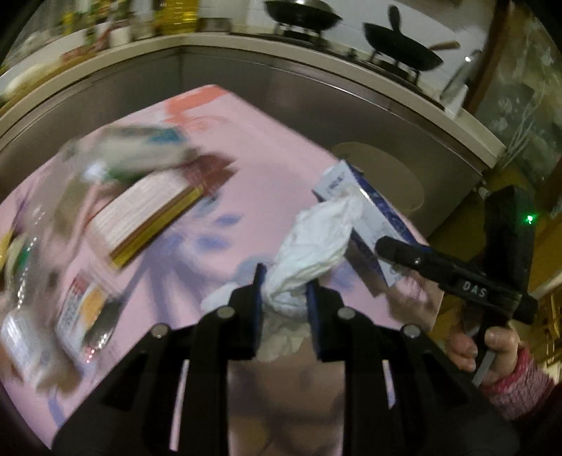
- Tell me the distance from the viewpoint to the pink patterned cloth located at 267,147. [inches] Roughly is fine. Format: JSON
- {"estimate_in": 12}
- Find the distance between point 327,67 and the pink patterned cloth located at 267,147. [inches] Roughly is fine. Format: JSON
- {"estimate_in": 14}
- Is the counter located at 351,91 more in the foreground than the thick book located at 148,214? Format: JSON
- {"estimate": false}
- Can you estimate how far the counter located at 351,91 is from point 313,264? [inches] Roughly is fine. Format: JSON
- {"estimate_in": 22}
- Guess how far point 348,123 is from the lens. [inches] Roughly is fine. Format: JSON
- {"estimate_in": 22}
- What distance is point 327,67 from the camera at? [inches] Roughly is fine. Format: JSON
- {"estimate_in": 18}
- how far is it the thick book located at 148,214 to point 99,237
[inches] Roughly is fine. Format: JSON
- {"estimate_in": 2}
